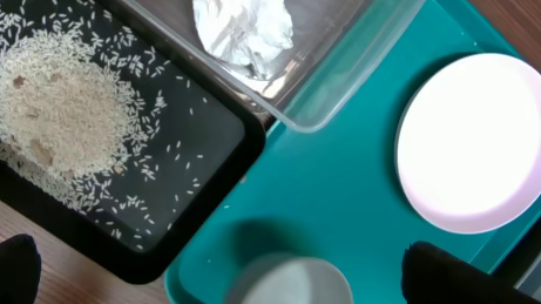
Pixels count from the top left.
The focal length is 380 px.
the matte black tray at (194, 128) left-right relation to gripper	left
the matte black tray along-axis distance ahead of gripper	25.1 cm
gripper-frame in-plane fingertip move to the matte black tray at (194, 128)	2.8 cm left; 9.2 cm down
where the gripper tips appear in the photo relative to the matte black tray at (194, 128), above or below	below
